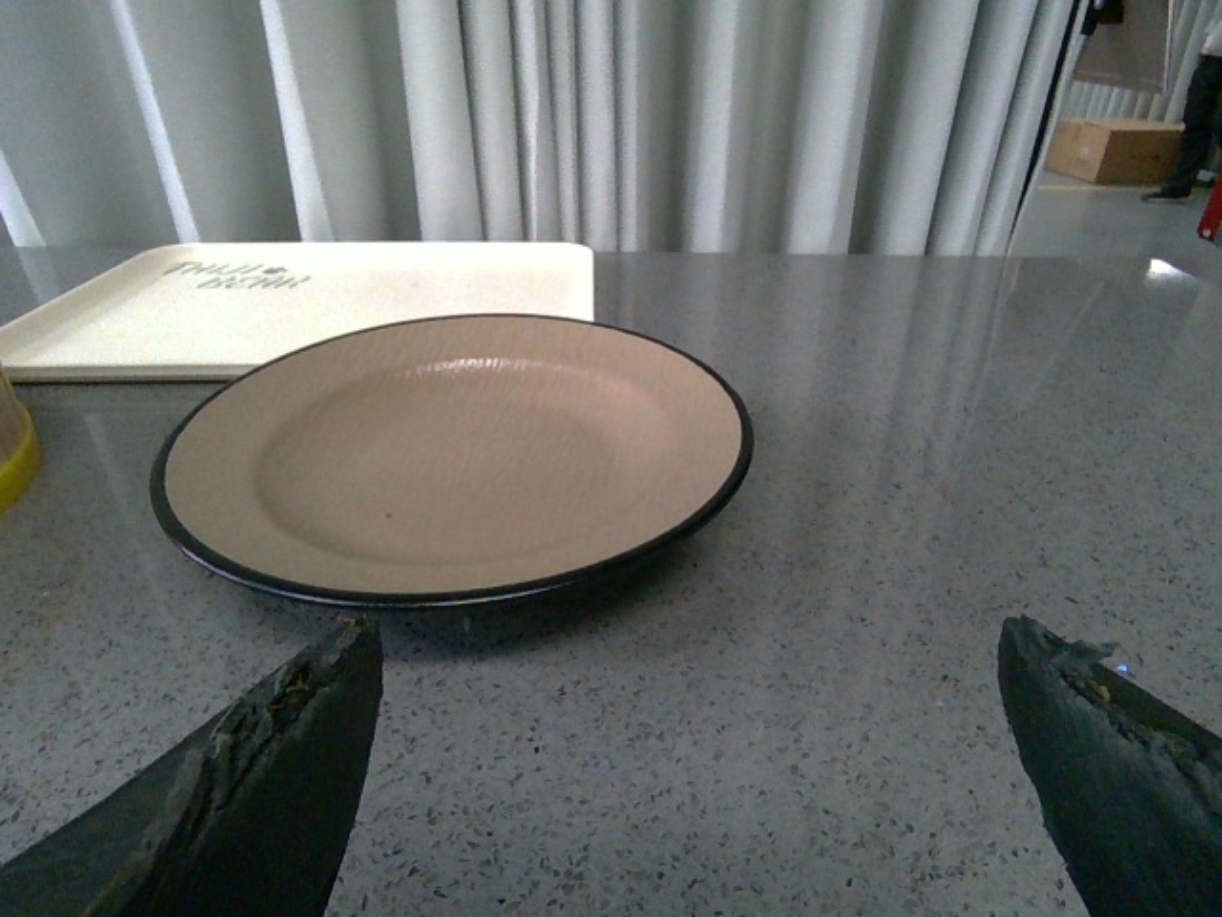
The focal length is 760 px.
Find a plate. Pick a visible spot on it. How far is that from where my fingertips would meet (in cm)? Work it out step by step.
Where the fingertips would meet: pixel (671, 638), depth ≈ 10.0 cm
Plate: pixel (434, 463), depth ≈ 33.2 cm
Forward = object depth − fingertip depth = 33.2 − 10.0 = 23.2 cm
Right of the fingertips ≈ -8.5 cm
Down from the fingertips ≈ -2.4 cm
Distance = √(forward² + right² + down²) = √(23.2² + (-8.5)² + (-2.4)²) = 24.8 cm
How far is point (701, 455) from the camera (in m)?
0.293
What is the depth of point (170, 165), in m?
0.664
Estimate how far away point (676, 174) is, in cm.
69.8
